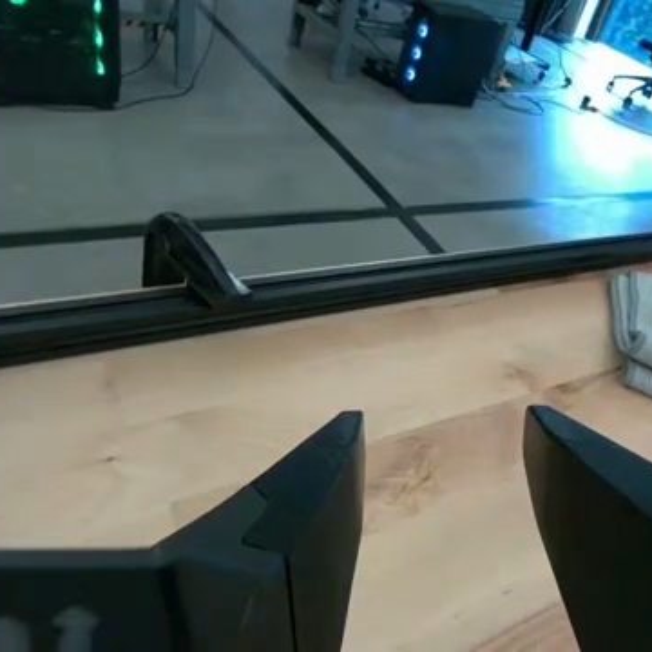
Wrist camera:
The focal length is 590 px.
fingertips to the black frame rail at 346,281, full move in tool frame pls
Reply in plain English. In the end effector's frame, the offset from the fingertips to the black frame rail at 346,281 is 3.7 centimeters to the left, 4.0 centimeters down and 25.7 centimeters forward.
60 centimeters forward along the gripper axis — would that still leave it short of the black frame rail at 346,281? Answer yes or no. No
